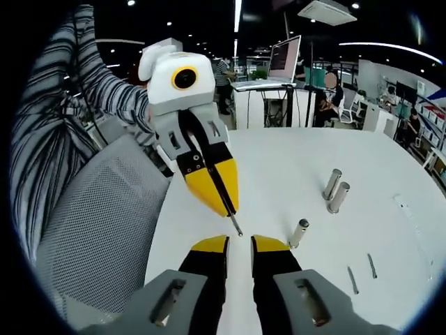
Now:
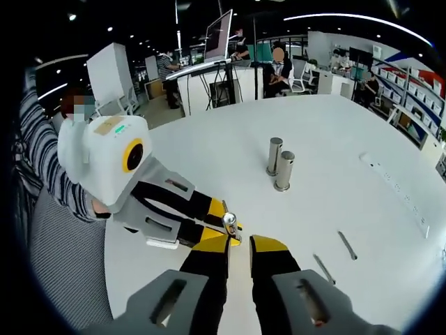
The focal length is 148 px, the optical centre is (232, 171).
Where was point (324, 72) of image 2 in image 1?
[371, 106]
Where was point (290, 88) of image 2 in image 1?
[339, 118]
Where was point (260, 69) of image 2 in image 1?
[313, 94]
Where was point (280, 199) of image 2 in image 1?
[330, 220]
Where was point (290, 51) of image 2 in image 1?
[341, 78]
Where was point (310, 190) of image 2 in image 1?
[352, 217]
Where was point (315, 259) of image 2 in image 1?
[348, 271]
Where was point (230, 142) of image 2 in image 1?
[293, 163]
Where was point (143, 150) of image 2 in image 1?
moved
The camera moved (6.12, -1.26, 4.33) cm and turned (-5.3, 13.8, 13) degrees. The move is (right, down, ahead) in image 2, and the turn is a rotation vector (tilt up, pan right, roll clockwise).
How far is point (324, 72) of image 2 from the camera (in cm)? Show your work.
In image 1: (371, 106)
Lens distortion: too large to triangulate
Depth ≈ 219.6 cm
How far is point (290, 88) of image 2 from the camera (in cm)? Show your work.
In image 1: (339, 118)
Lens distortion: too large to triangulate
Depth ≈ 195.6 cm
